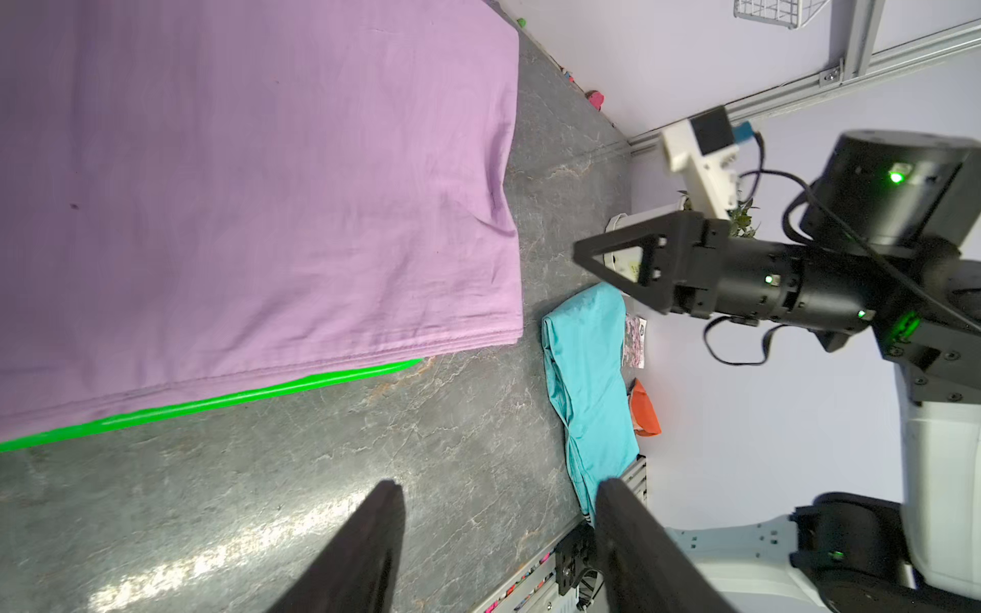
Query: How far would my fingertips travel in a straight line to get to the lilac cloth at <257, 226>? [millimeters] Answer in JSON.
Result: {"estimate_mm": 157}
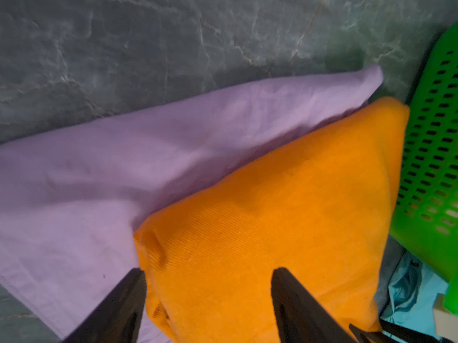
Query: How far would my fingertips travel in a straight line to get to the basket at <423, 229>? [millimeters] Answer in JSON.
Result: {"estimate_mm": 216}
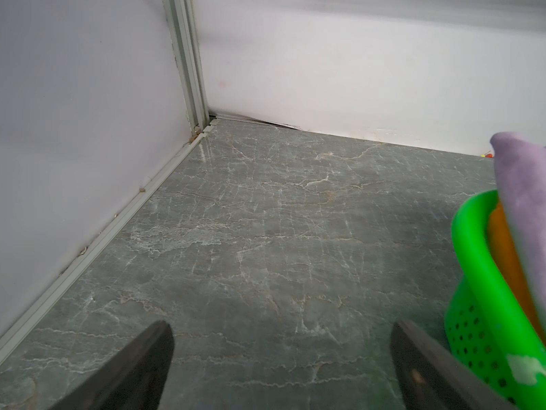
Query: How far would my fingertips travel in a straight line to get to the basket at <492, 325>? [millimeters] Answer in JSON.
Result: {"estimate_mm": 97}
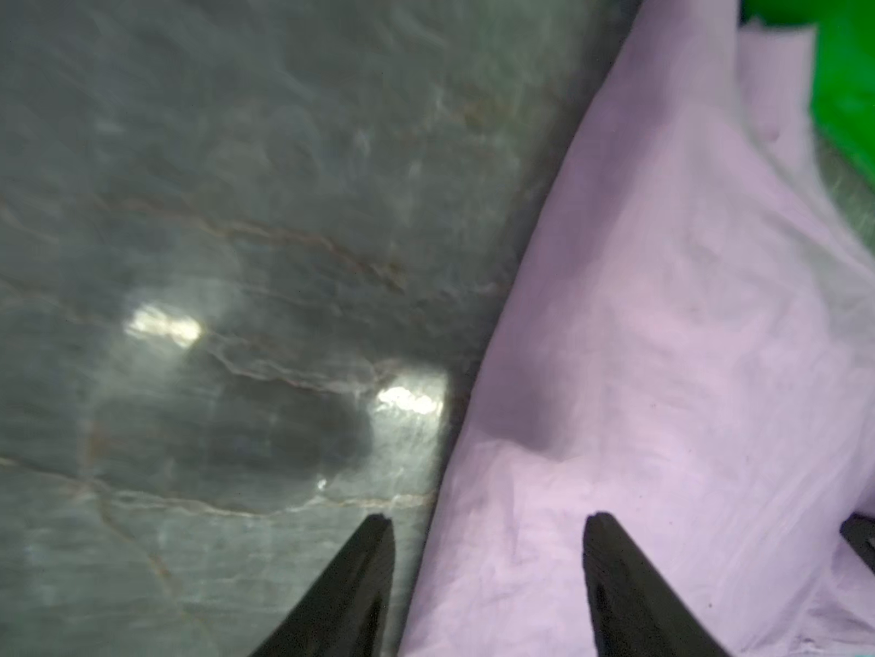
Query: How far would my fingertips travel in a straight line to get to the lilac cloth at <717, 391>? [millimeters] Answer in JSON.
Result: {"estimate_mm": 96}
